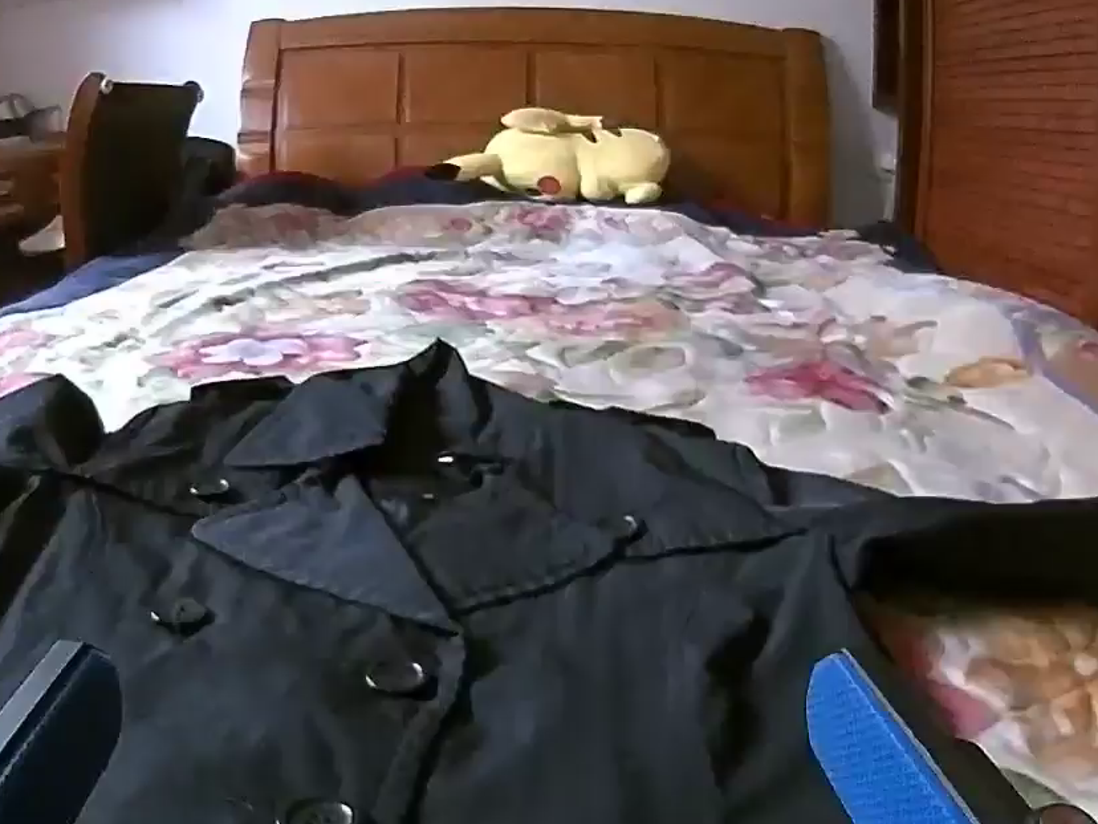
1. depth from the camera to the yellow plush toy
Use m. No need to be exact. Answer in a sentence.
The photo places the yellow plush toy at a depth of 1.6 m.
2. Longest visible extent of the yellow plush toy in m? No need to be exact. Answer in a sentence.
Tip to tip, the yellow plush toy measures about 0.4 m.
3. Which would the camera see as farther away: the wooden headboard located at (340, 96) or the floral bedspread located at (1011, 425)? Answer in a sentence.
Of the wooden headboard located at (340, 96) and the floral bedspread, the camera is farther from the wooden headboard.
